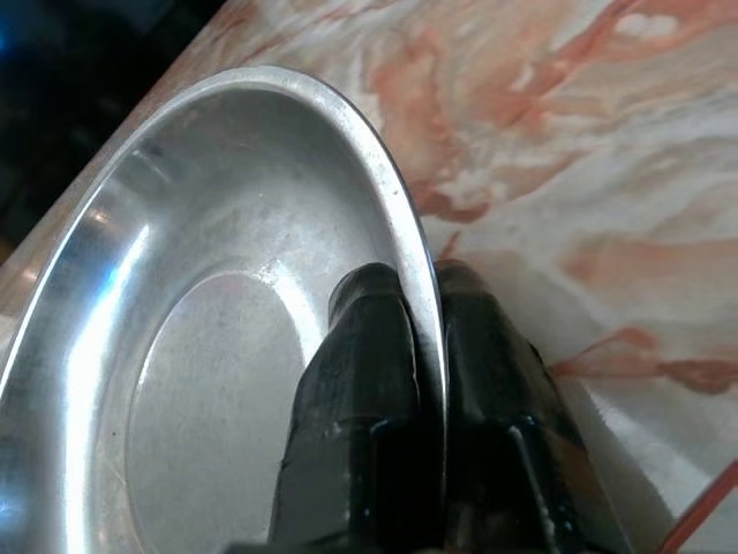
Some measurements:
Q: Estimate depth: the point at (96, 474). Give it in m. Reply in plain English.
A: The point at (96, 474) lies at roughly 0.18 m from the camera.
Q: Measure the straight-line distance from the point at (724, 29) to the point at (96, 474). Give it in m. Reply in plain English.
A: The direct distance between the point at (724, 29) and the point at (96, 474) works out to 0.27 m.
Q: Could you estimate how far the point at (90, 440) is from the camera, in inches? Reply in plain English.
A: The point at (90, 440) lies at roughly 7 in from the camera.
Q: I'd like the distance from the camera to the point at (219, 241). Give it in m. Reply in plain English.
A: The distance between the lens and the point at (219, 241) is 0.18 m.
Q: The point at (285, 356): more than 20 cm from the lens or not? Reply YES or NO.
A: NO
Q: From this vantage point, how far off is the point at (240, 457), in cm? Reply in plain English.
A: The camera is separated from the point at (240, 457) by 13 cm.
